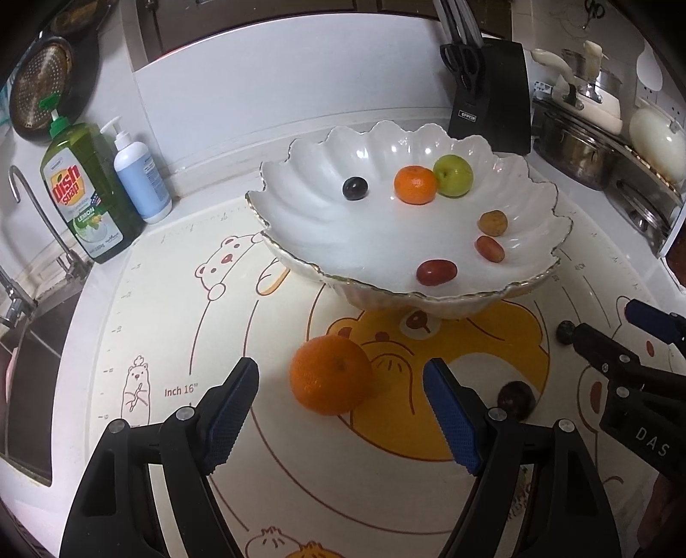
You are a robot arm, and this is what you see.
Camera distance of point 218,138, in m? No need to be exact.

I'd estimate 0.34 metres.

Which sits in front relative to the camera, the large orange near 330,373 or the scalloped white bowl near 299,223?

The large orange is the nearer one.

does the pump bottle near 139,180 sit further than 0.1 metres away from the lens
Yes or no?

Yes

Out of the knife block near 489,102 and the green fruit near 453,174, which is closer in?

The green fruit.

